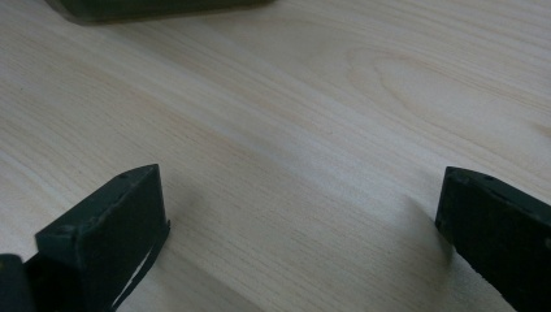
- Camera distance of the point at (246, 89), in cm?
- approx. 12.4 centimeters
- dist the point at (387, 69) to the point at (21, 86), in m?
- approx. 0.165 meters
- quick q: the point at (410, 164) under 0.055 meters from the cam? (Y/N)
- N
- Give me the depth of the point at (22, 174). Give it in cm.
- approx. 10.5 centimeters
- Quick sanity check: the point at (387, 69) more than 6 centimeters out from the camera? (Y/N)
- Y
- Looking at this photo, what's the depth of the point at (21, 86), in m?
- approx. 0.125 meters
